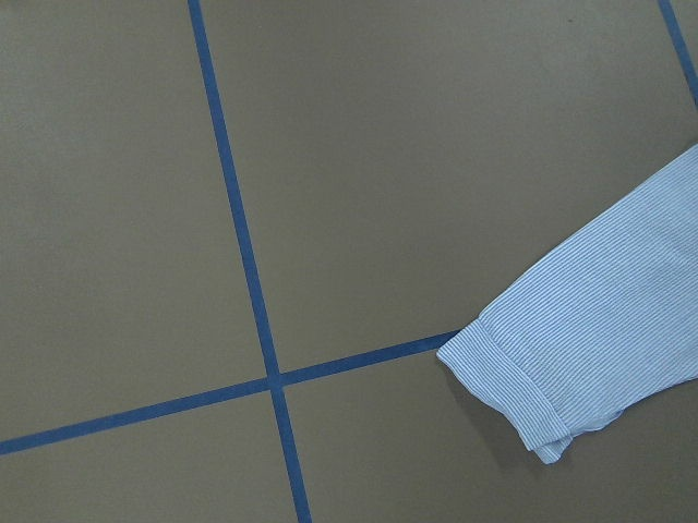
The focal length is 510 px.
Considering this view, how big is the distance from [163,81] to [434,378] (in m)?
0.334

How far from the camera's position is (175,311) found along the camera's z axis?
402 mm

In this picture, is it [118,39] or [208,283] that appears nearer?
[208,283]

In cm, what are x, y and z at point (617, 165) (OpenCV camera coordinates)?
(22.2, -8.2, 41.9)

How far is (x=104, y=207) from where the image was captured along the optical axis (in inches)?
16.30

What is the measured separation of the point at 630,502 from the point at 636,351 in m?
0.114

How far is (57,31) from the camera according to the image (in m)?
0.438

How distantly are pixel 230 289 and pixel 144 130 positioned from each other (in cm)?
15.4

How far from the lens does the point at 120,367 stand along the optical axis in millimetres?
395

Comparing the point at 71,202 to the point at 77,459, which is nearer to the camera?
the point at 77,459

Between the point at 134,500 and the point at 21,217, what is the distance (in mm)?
244

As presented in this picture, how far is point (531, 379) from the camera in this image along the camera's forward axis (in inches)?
15.02

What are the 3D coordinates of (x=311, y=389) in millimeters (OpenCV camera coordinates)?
(-30, 97, 393)

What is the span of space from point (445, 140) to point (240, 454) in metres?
0.299

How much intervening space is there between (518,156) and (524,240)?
7.1 cm

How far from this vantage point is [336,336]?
0.399m

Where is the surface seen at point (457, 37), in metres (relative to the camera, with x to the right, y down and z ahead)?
(0.093, -0.195, 0.435)

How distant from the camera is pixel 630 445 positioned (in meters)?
0.387

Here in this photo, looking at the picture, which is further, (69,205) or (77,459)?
(69,205)

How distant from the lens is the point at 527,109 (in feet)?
1.396

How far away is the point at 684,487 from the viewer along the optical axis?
0.382 meters
